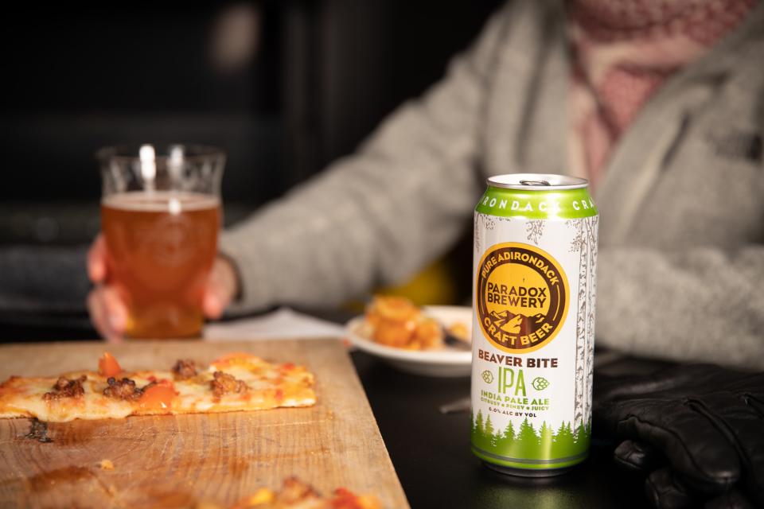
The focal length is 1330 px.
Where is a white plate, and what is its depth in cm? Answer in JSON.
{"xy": [422, 358], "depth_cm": 85.0}
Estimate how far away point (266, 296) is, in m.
1.144
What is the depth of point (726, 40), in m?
1.129
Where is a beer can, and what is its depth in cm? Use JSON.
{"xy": [533, 324], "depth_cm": 67.8}
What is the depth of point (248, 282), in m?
1.131
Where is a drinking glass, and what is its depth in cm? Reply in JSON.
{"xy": [161, 233], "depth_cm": 94.2}
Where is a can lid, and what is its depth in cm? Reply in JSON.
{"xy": [537, 181], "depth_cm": 70.8}
